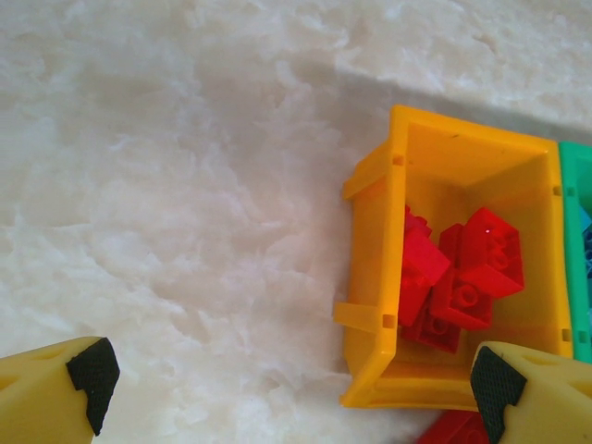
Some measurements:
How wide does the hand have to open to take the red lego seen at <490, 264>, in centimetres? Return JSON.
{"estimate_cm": 3.9}

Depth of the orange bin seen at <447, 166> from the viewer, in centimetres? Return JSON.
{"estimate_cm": 27.0}

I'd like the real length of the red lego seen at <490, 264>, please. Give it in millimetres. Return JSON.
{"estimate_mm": 57}

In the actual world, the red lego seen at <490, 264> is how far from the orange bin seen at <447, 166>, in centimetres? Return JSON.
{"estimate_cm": 8.4}

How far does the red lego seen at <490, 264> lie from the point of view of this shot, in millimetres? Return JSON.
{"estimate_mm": 218}

